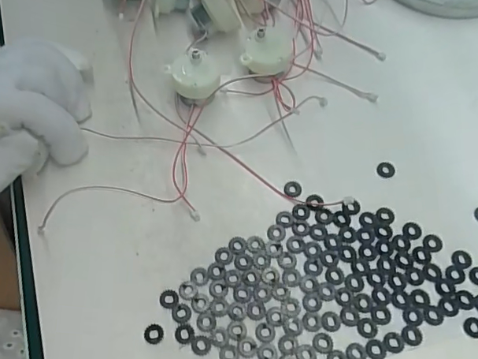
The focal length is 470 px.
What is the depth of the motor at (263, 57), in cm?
31.4
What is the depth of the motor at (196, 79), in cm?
31.0
